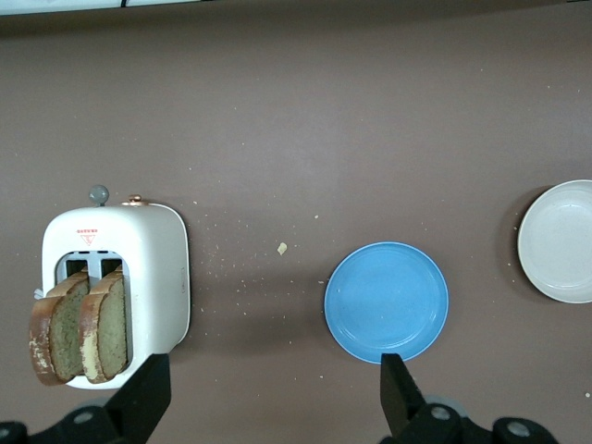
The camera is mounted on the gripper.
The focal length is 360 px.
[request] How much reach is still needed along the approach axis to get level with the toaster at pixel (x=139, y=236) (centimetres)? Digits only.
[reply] 26.2
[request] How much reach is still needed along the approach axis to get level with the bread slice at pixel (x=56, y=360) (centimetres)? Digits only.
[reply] 19.3
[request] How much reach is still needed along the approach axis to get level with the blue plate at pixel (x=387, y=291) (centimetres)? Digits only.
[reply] 41.3
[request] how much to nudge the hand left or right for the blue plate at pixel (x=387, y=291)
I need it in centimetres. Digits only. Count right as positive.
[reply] 15.3
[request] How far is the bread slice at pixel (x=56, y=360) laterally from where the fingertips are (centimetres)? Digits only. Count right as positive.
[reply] -23.9
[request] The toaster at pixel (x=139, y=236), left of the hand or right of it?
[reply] left
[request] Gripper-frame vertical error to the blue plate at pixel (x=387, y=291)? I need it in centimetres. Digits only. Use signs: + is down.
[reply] 8.1
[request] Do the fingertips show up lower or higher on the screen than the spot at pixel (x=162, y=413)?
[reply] higher
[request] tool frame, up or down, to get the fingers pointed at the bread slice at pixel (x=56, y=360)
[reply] down
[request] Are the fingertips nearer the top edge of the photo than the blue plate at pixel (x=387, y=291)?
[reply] no
